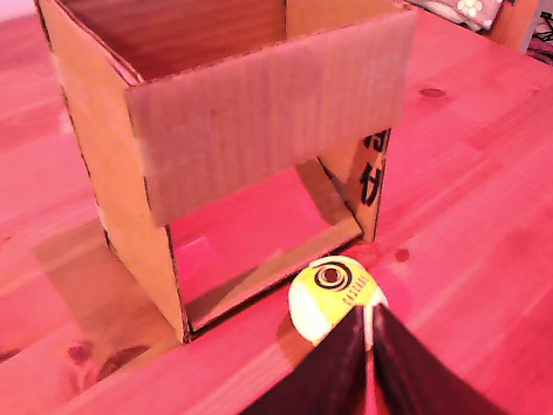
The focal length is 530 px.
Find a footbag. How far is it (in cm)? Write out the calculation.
Pixel: (330, 296)
Opposite edges: (288, 298), (386, 303)
Apparent size = sqrt((386 - 288)^2 + (303 - 298)^2) = 98 px
Real size: about 5.5 cm
Depth = focal length * real size / apparent size = 530 * 5.5 / 98 = 29.7 cm
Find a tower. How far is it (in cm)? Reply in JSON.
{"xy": [267, 116], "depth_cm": 24.7}
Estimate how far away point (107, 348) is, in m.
0.306
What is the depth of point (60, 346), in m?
0.305
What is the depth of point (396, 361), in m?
0.097
